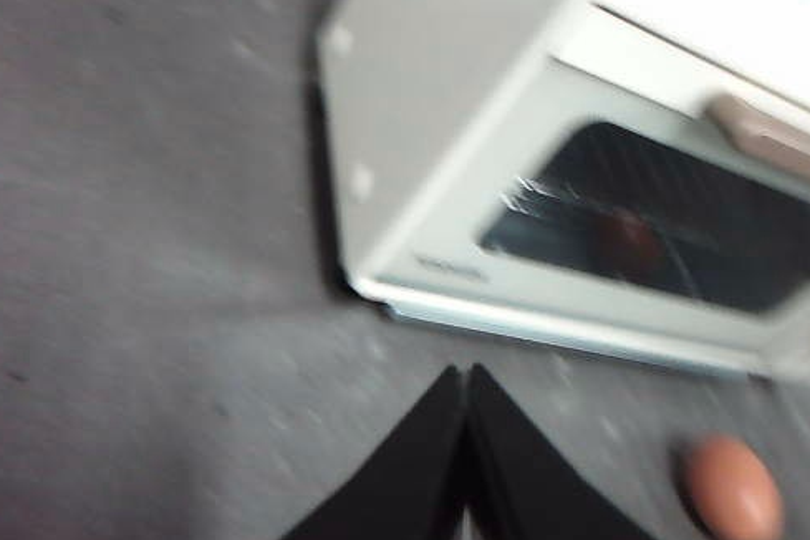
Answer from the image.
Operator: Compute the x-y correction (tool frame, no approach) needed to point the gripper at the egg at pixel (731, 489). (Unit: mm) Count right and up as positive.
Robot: (138, -208)
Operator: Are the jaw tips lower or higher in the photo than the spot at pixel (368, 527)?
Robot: higher
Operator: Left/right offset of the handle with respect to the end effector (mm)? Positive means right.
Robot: 110
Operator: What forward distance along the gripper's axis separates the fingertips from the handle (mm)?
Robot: 169
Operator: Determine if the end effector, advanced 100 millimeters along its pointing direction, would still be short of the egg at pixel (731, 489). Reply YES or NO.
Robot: YES
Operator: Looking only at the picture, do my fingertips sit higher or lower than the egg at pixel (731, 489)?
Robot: higher
